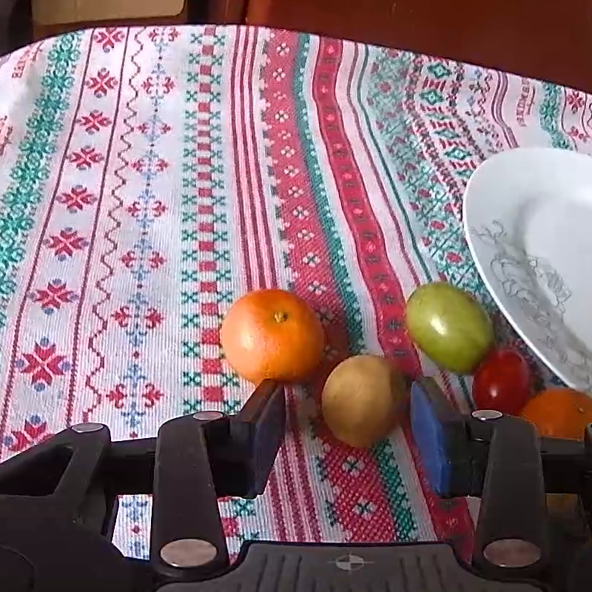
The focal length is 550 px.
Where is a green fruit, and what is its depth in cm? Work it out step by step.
Position in the image: (451, 328)
Edge pixels: (412, 293), (484, 357)
Size in pixels = √((484 − 412)² + (357 − 293)²) = 96 px
Physical size ≈ 3.5 cm
Distance = focal length × physical size / size in pixels = 550 × 3.5 / 96 = 20.1 cm
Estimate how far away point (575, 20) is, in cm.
32.8
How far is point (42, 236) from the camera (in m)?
0.196
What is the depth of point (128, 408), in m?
0.159
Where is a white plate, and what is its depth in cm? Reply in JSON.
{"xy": [554, 220], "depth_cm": 28.2}
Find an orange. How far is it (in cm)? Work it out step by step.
Position in the image: (270, 337)
Edge pixels: (220, 339), (323, 333)
Size in pixels = √((323 − 220)² + (339 − 333)²) = 103 px
Physical size ≈ 3.3 cm
Distance = focal length × physical size / size in pixels = 550 × 3.3 / 103 = 17.6 cm
